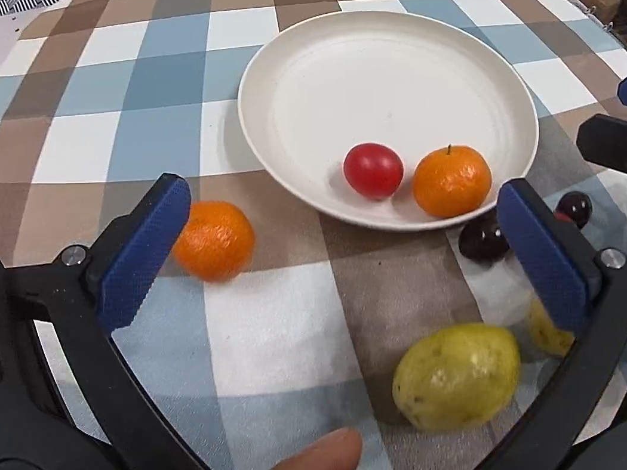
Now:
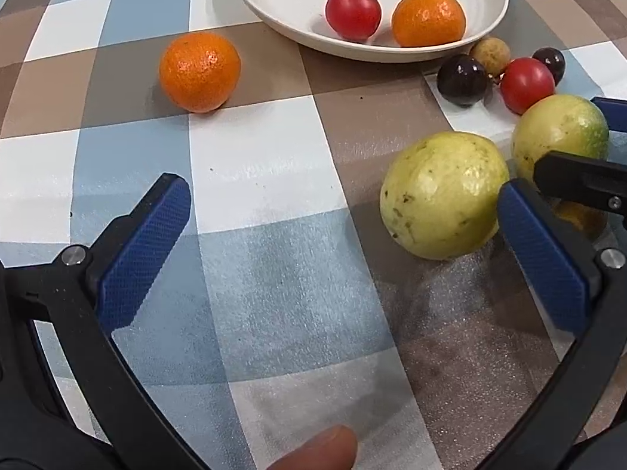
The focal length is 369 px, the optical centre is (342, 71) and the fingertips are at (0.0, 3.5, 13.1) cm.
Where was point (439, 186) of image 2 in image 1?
[449, 390]
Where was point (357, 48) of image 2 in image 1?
[378, 217]
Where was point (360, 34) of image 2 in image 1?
[380, 194]
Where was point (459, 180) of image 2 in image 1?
[470, 386]
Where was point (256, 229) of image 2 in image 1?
[274, 395]
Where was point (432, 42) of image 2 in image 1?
[454, 212]
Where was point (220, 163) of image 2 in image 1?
[236, 331]
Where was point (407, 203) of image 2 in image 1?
[418, 402]
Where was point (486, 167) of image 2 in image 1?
[497, 371]
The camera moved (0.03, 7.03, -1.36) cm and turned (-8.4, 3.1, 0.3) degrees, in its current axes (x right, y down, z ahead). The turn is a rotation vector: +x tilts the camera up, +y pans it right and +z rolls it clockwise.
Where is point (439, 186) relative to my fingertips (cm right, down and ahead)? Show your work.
In image 1: (449, 390)
Lens distortion: too large to triangulate
Estimated depth ≈ 13.6 cm
Right of the camera ≈ 3.8 cm
Down from the camera ≈ 4.5 cm
From the fingertips = (right, down, depth) − fingertips = (3.8, 4.5, 13.6) − (0.0, 3.5, 13.1) = (3.8, 1.0, 0.5) cm
Between the fingers? maybe
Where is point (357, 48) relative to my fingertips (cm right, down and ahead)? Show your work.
In image 1: (378, 217)
Lens distortion: too large to triangulate
Estimated depth ≈ 21.5 cm
Right of the camera = (x − centre x) × depth ÷ focal length = (357 − 342) × 21.5 ÷ 369 = 0.9 cm
Down from the camera = (y − centre y) × depth ÷ focal length = (48 − 71) × 21.5 ÷ 369 = -1.3 cm
From the fingertips = (right, down, depth) − fingertips = (0.9, -1.3, 21.5) − (0.0, 3.5, 13.1) = (0.9, -4.8, 8.4) cm
Between the fingers? no
